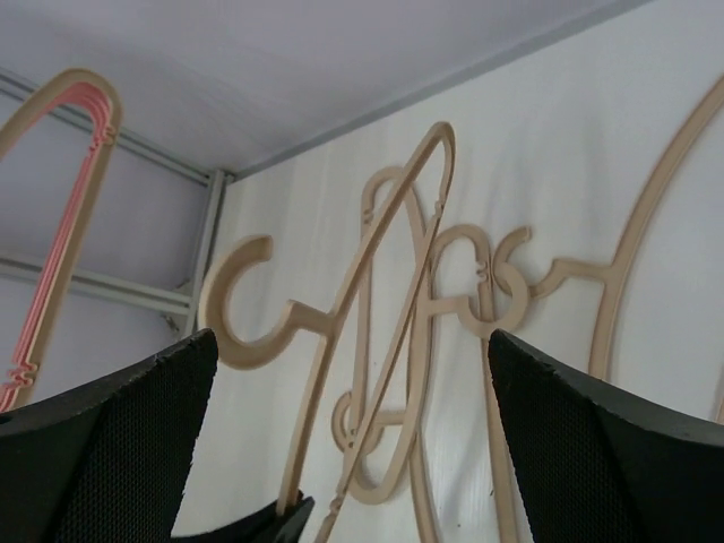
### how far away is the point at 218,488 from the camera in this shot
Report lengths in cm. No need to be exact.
67cm.

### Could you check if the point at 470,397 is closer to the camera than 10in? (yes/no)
No.

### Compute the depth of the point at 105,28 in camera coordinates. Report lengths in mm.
604mm.

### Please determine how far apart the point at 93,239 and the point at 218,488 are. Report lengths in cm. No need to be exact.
48cm.

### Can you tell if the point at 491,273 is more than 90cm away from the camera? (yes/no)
No.

